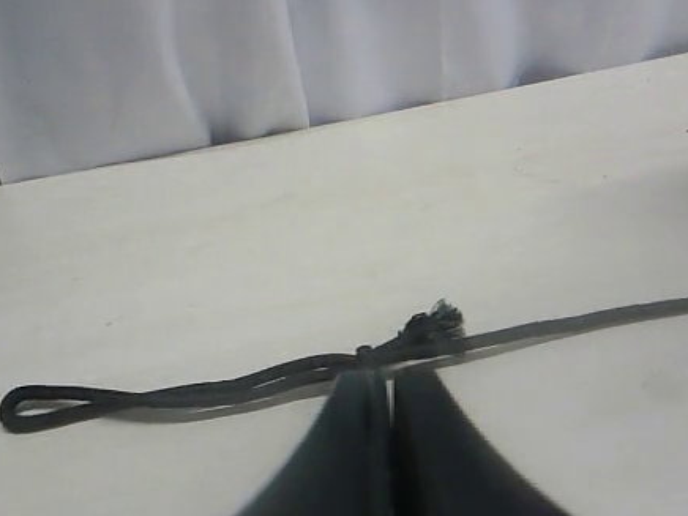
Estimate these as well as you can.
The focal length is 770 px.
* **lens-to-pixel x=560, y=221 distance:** 50 cm.
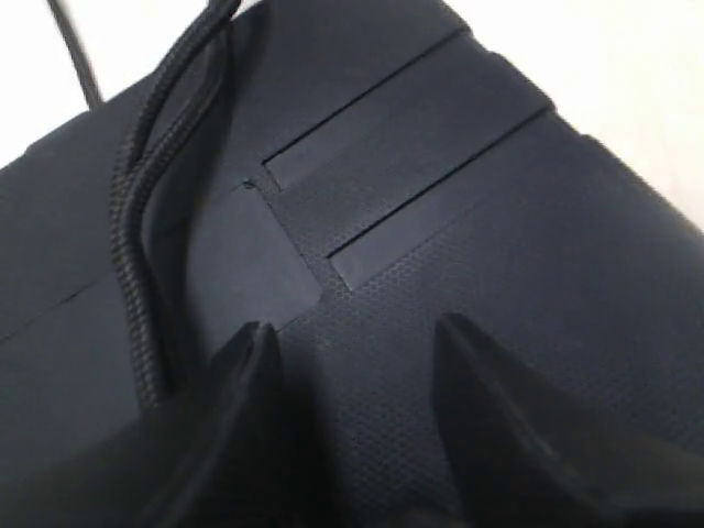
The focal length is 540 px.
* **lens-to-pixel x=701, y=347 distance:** 12 cm.
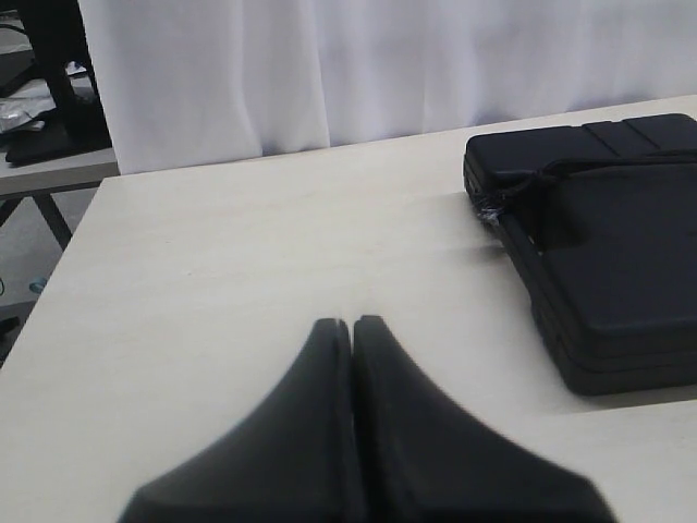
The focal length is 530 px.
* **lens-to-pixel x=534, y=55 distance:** 68 cm.
